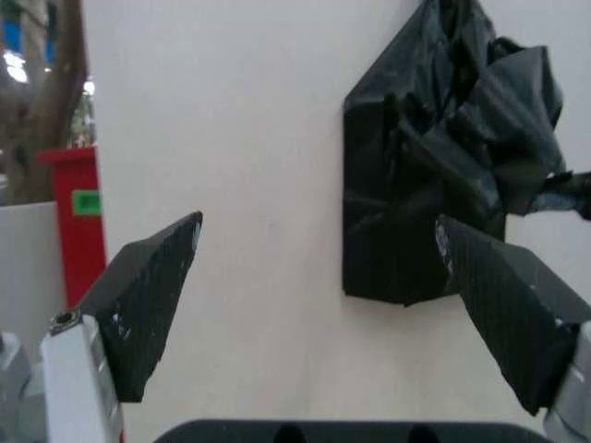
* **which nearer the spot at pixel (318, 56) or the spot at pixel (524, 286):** The spot at pixel (524, 286).
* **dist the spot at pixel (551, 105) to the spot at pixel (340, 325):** 37 cm.
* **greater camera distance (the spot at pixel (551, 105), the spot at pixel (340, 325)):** The spot at pixel (340, 325).
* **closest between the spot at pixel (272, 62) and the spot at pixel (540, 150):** The spot at pixel (540, 150).
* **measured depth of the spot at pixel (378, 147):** 46 cm.
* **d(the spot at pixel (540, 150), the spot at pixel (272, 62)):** 35 cm.
